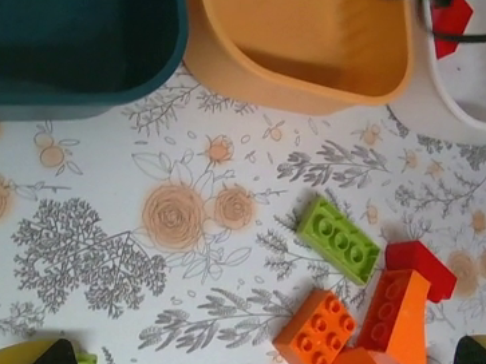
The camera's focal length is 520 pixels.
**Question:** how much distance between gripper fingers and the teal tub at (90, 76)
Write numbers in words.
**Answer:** Twenty-five centimetres.

